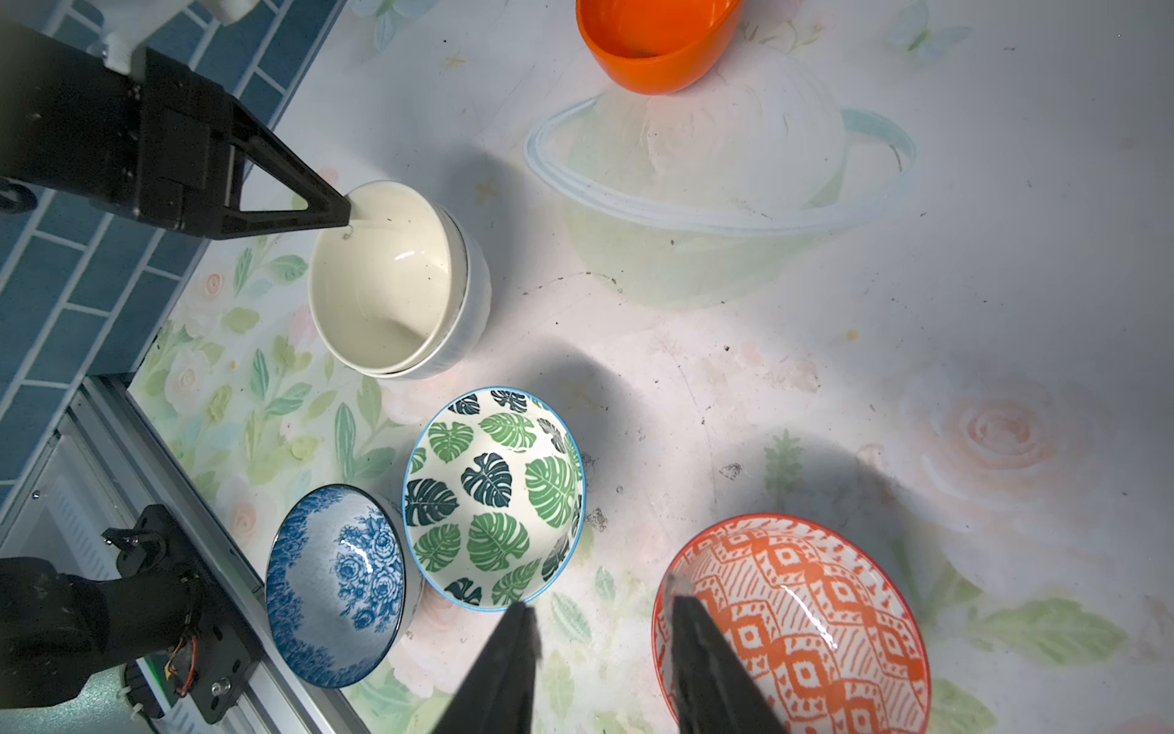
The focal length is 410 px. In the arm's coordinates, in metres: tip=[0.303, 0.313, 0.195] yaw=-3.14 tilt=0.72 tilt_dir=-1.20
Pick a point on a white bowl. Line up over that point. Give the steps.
White bowl: at (472, 298)
Where the gripper would land: (677, 521)
Offset right in the image ≈ -0.123 m
Offset up in the image ≈ 0.132 m
Image right, in the arm's axes = (cos(yaw), sin(yaw)) = (cos(-3.14), sin(-3.14)) = (-1.000, -0.002)
Image up, in the arm's axes = (-sin(yaw), cos(yaw)) = (0.002, -1.000)
Move = offset right × image right + offset up × image up = -0.123 × (-1.000, -0.002) + 0.132 × (0.002, -1.000) = (0.123, -0.132) m
Goal = tip + move = (0.303, 0.313) + (0.123, -0.132) = (0.426, 0.181) m
Distance to move = √(0.123² + (-0.132)²) = 0.180 m
Lined up before the move (within 0.02 m)? 0.180 ≥ 0.02, so no
